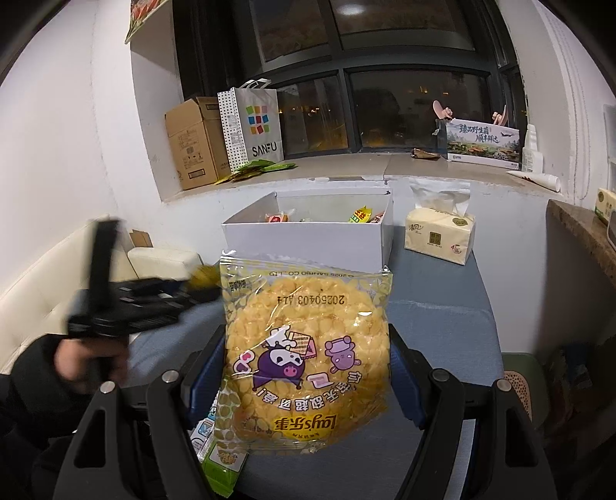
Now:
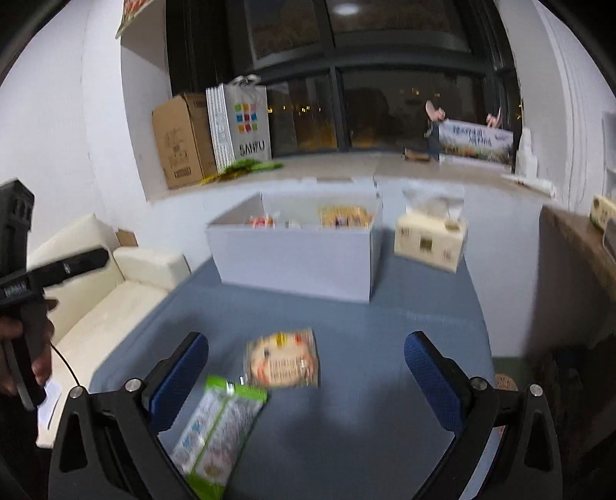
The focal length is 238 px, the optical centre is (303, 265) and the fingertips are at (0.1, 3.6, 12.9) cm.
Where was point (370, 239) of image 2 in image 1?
[381, 234]
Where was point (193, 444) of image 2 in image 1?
[209, 432]
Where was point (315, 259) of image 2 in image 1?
[328, 253]
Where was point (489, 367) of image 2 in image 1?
[497, 361]
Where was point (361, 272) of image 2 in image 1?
[372, 265]
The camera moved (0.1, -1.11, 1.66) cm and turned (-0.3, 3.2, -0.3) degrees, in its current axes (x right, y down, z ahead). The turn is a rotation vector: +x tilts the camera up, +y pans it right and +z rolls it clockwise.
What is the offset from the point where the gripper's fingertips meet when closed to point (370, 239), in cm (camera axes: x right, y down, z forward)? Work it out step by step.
Same point in image 1: (381, 234)
Lens distortion: small
With the camera's turn undone = (381, 234) rotated by (0.3, -3.2, 0.3) degrees = (367, 234)
Shift in y = 234 - 239 = -5 px, too small to triangulate
Estimated depth ≈ 29.0 cm
Right of the camera ≈ 8.4 cm
Down from the camera ≈ -3.3 cm
From the fingertips = (right, down, depth) - fingertips = (8.4, -3.3, 29.0) - (0.1, 3.6, 12.9) = (8.3, -6.9, 16.1) cm
Would closing now pinch that exact spot? no
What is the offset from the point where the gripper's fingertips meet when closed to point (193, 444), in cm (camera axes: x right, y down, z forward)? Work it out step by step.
Same point in image 1: (209, 432)
Lens distortion: too large to triangulate
Estimated depth ≈ 16.9 cm
Right of the camera ≈ -11.1 cm
Down from the camera ≈ 18.0 cm
From the fingertips = (right, down, depth) - fingertips = (-11.1, 18.0, 16.9) - (0.1, 3.6, 12.9) = (-11.2, 14.4, 4.0) cm
Would closing now pinch that exact spot? no
